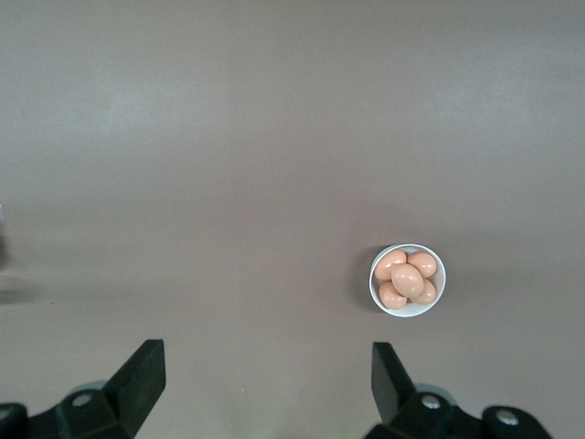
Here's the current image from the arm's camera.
- lens-to-point at (409, 86) distance: 53.5 cm
- the point at (135, 382) camera range: 12.1 cm
- depth of the point at (544, 216): 57.3 cm
- the eggs @ (407, 279) depth from viewpoint: 51.9 cm
- camera-to-point at (405, 303) distance: 55.1 cm
- camera range to the point at (46, 393): 62.8 cm
